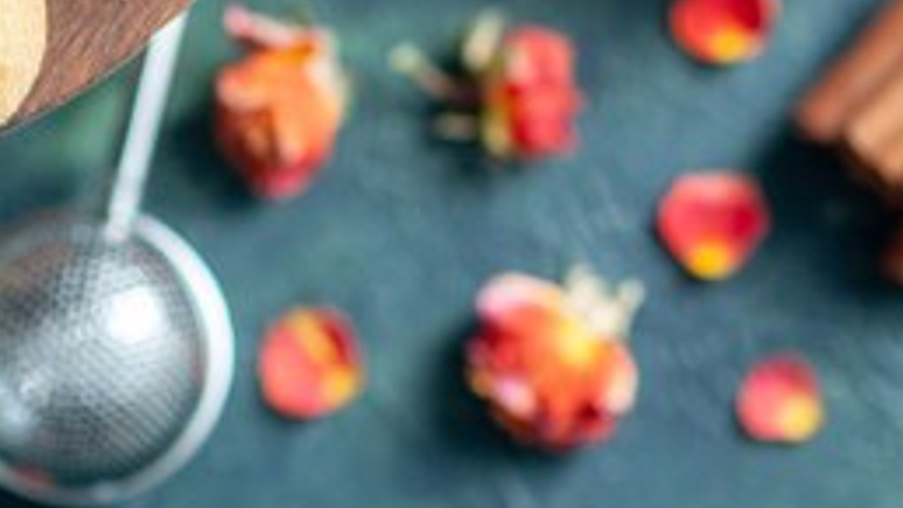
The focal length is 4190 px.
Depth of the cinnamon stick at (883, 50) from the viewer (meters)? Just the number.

0.771

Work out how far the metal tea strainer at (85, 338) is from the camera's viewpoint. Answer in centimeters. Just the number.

77.1

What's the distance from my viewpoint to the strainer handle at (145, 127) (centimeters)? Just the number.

77.5

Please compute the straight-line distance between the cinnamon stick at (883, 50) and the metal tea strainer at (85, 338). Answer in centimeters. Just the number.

15.6

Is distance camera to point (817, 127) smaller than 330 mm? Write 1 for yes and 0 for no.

0

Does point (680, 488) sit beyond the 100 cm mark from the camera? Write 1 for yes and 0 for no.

0

